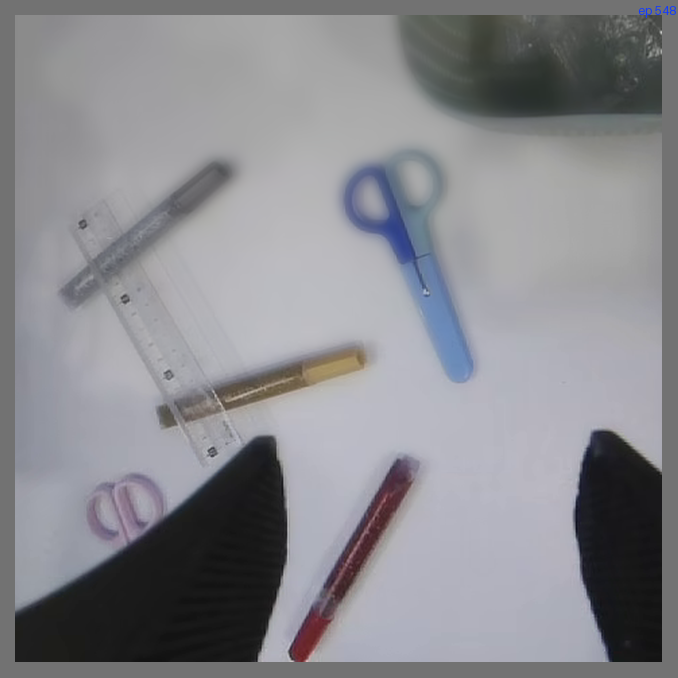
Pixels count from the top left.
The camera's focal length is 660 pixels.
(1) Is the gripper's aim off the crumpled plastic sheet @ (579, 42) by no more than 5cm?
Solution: no
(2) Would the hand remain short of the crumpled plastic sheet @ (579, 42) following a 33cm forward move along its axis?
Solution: no
